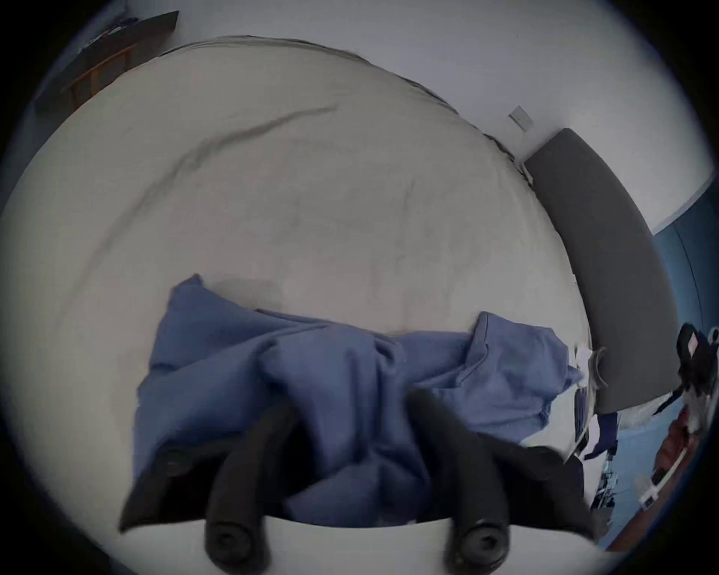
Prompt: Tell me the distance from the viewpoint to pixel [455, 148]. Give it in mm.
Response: It's roughly 408 mm from the lens.

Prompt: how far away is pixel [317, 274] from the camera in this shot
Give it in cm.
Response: I'd estimate 14.5 cm.

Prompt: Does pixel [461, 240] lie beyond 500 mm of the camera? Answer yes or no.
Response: no

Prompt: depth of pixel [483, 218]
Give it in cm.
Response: Roughly 30.4 cm.

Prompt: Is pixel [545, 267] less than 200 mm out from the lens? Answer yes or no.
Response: no

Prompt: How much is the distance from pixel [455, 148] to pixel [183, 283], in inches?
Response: Looks like 22.4 in.

